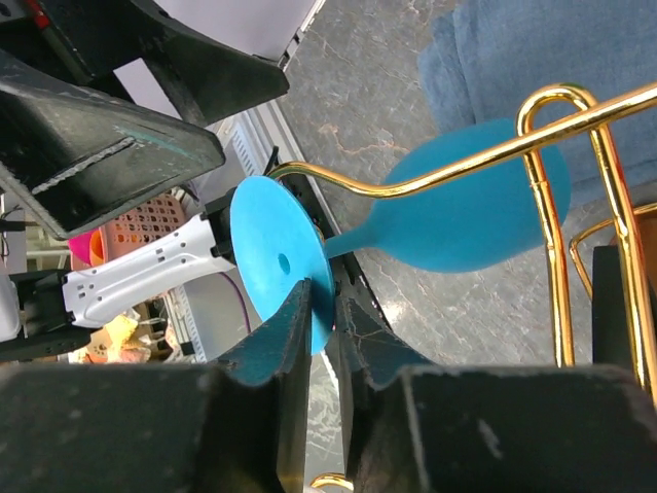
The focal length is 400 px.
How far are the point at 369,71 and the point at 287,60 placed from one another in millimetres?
200

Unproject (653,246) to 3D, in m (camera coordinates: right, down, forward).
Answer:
(0.226, 0.000, 0.277)

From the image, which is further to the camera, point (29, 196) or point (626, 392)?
point (29, 196)

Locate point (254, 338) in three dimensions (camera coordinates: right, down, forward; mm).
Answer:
(-17, 21, 92)

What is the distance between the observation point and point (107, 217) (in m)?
0.175

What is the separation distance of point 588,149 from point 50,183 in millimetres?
335

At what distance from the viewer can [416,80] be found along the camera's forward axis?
0.425 m

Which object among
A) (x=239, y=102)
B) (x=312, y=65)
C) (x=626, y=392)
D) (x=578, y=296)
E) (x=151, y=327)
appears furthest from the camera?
(x=151, y=327)

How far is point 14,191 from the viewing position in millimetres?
159

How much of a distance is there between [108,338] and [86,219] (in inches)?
120.72

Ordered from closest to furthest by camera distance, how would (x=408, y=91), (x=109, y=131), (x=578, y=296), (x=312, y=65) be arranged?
(x=109, y=131)
(x=578, y=296)
(x=408, y=91)
(x=312, y=65)

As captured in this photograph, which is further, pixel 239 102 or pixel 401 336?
pixel 401 336

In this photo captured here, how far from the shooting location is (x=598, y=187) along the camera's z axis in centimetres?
29.7

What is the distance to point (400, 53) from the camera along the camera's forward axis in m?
0.439

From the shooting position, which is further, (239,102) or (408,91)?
(408,91)

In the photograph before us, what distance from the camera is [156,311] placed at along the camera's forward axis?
8.909 ft

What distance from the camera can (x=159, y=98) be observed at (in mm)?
644

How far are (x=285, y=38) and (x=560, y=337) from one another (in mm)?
645

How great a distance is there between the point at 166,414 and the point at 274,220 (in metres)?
0.126

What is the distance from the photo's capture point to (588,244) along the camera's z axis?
1.040 feet

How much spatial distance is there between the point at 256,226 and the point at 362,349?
95 millimetres

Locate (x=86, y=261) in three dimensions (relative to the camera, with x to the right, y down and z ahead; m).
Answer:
(-0.479, 0.031, 0.789)

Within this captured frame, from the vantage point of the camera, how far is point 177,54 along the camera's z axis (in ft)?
0.741
